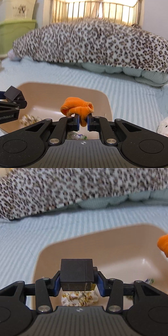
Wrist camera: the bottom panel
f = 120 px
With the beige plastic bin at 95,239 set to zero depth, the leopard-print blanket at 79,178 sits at 23.1 centimeters.
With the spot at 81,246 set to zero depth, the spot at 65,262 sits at -14.2 centimeters.
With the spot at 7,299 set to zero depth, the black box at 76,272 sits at 6.9 centimeters.
